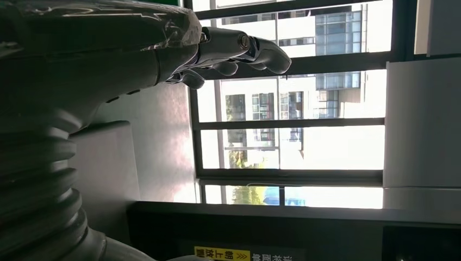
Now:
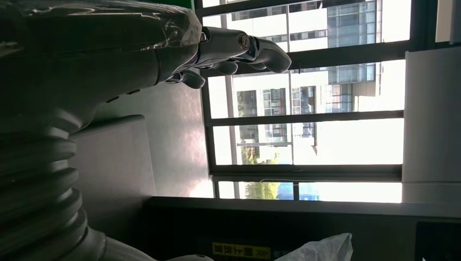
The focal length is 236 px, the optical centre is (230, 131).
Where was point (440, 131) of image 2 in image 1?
[418, 138]
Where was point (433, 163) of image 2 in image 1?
[411, 169]
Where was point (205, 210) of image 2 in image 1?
[189, 215]
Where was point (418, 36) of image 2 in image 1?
[399, 47]
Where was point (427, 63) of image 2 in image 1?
[406, 73]
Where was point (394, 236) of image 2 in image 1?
[363, 240]
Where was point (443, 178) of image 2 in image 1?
[420, 183]
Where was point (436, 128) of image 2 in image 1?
[414, 135]
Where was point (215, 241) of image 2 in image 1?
[197, 245]
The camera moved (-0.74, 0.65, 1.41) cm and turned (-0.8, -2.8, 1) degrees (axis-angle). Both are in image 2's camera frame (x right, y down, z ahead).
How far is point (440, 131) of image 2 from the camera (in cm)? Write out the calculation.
Same point in image 1: (418, 138)
Lens distortion: small
Without the rotation = (418, 138) rotated by (0.8, 2.8, -1) degrees = (438, 131)
Shift in x = 438 - 440 = -2 px, too small to triangulate
Depth ≈ 178.0 cm
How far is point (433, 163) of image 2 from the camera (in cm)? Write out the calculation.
Same point in image 1: (411, 169)
Lens distortion: small
Without the rotation = (411, 169) rotated by (0.8, 2.8, -1) degrees = (430, 164)
Shift in x = 430 - 433 = -3 px, too small to triangulate
Depth ≈ 182.2 cm
